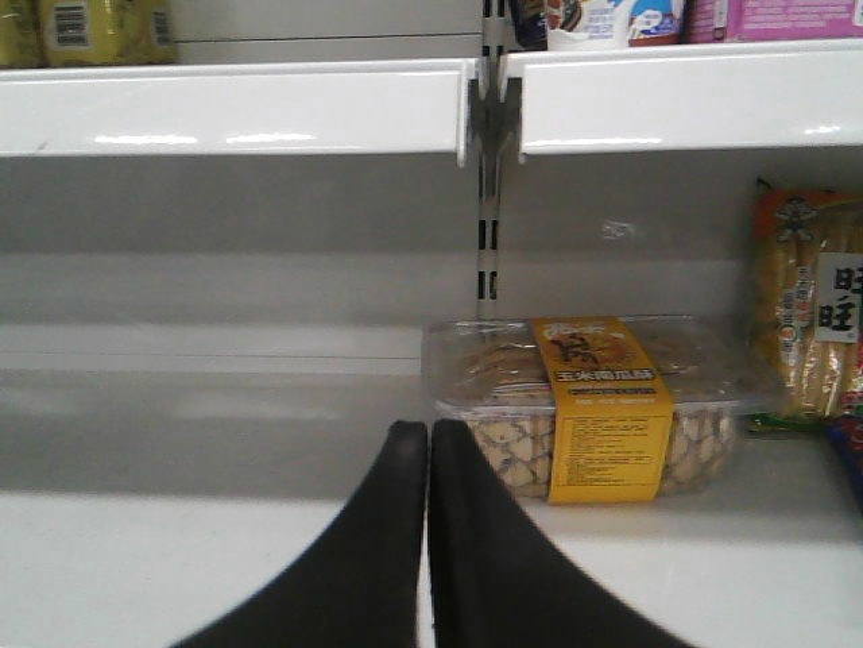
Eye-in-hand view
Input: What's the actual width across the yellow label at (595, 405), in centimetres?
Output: roughly 7.4 centimetres
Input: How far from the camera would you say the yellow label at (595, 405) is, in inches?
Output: roughly 16.6 inches
